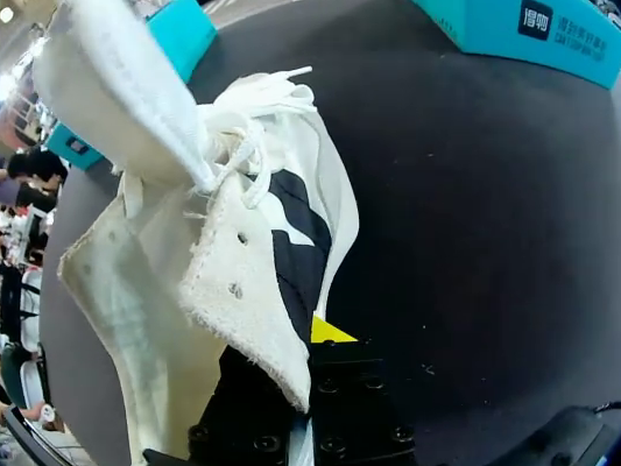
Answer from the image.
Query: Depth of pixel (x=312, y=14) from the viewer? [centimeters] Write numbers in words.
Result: Thirty centimetres.
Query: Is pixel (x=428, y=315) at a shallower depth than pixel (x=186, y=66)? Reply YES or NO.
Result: YES.
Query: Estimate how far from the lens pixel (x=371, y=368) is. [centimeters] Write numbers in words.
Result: Seven centimetres.
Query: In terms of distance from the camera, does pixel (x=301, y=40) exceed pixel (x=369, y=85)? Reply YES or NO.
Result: YES.
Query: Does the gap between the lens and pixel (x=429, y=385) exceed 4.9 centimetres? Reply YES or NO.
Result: YES.
